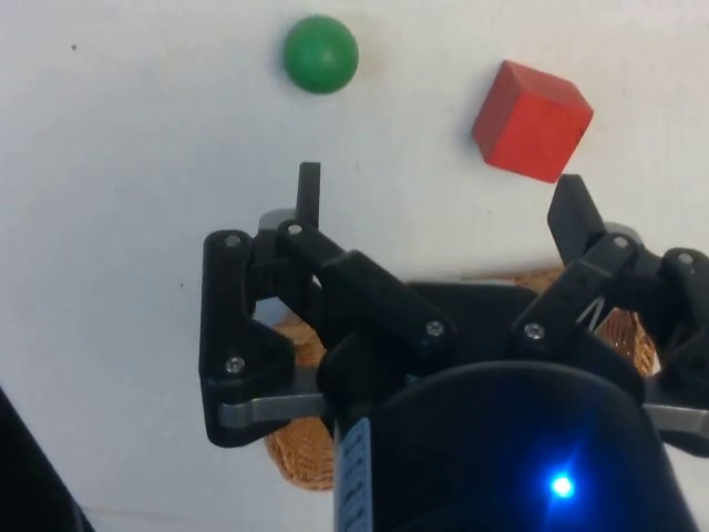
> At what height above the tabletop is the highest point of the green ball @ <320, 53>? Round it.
0.04 metres
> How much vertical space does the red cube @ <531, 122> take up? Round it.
0.05 metres
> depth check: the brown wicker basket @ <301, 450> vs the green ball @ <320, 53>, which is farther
the brown wicker basket
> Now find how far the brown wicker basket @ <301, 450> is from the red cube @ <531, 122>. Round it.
0.34 metres
